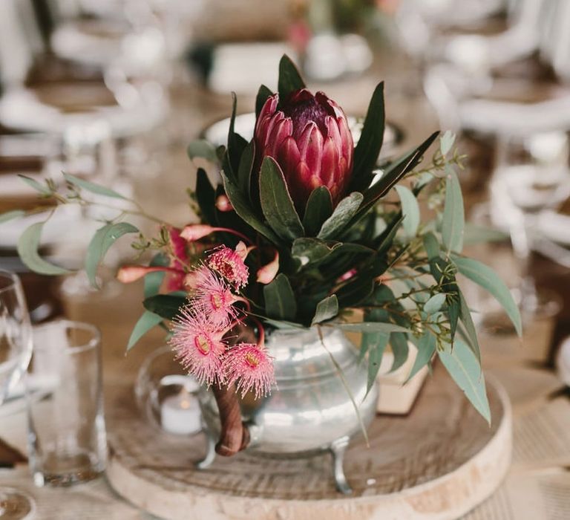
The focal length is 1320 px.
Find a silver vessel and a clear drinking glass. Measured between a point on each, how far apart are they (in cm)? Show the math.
Silver vessel: pixel (304, 400), depth ~ 109.4 cm
Clear drinking glass: pixel (66, 405), depth ~ 121.3 cm
Difference across the image ~ 21.8 cm
Depth difference = 121.3 - 109.4 = 11.9 cm
Distance = sqrt(difference across the image**2 + depth difference**2) = sqrt(21.8**2 + 11.9**2) = 24.8 cm
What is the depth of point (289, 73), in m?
1.10
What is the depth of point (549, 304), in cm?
159.7
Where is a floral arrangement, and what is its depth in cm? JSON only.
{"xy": [304, 246], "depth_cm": 100.9}
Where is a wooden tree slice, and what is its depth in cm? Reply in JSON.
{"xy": [303, 489], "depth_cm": 110.9}
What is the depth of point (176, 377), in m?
1.21
